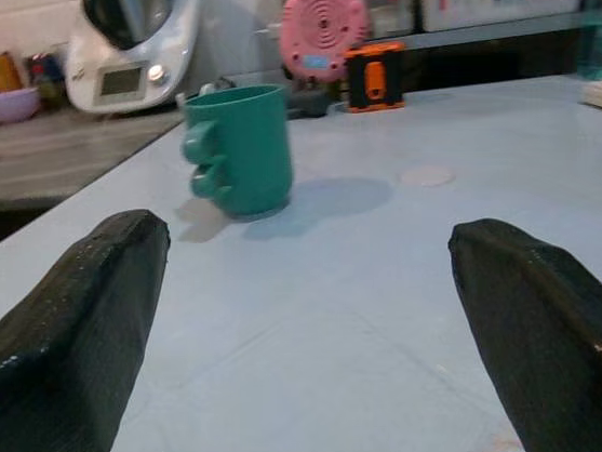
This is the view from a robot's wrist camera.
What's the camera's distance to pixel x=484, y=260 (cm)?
Somewhere near 8.9 cm.
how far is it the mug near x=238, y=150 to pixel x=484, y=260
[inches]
Estimated: 9.9 in.
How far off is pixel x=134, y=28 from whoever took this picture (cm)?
It's roughly 85.9 cm from the lens.
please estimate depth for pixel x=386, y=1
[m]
About 0.684 m.
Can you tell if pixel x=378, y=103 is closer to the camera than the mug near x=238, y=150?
no
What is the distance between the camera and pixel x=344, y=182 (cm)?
It's roughly 40.2 cm from the lens.
